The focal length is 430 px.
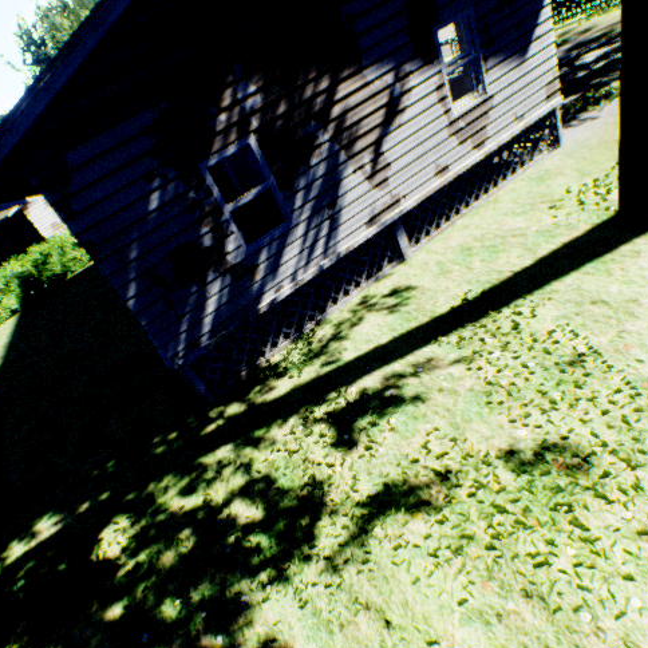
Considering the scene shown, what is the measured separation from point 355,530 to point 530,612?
68.9 inches

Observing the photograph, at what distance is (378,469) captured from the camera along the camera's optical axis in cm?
511

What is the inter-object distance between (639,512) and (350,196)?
628cm

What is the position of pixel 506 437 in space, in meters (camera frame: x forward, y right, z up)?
(4.80, 2.01, -1.26)

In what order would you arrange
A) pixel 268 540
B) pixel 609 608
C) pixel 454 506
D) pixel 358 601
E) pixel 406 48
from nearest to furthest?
pixel 609 608
pixel 358 601
pixel 454 506
pixel 268 540
pixel 406 48

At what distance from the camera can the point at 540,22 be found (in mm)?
9283

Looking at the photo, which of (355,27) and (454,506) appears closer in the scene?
(454,506)

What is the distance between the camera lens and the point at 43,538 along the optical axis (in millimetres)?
6536

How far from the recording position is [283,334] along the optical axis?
8.20m

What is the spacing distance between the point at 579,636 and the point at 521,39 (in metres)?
10.2

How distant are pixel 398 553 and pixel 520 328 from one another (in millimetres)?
3557

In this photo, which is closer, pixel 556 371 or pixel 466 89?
pixel 556 371

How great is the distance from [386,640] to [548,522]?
1.78 meters

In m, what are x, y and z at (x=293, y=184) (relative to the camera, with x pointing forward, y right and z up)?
(7.45, -0.53, 2.39)

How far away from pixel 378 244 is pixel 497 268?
3.48 m

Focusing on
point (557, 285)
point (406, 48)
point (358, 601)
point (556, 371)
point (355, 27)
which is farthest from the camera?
point (406, 48)

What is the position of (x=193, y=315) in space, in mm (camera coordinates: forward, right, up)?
(7128, -2207, 137)

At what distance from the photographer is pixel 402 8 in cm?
765

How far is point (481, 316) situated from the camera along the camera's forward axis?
263 inches

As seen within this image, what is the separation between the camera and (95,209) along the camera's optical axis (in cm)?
602

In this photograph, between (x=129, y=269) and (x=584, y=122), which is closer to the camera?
(x=129, y=269)

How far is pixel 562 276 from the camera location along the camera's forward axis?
6680 mm

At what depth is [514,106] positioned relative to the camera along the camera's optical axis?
9.54 meters
